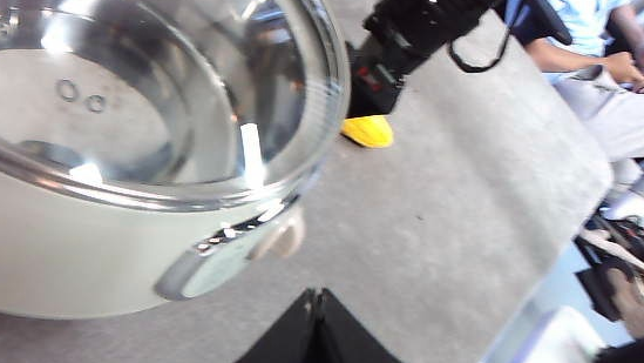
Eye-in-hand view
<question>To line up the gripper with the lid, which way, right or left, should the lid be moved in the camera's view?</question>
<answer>Right.</answer>
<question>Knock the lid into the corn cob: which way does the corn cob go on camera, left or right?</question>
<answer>Right.</answer>
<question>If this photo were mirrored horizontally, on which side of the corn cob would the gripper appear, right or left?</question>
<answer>Right.</answer>
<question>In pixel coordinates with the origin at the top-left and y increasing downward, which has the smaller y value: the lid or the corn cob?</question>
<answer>The lid.</answer>
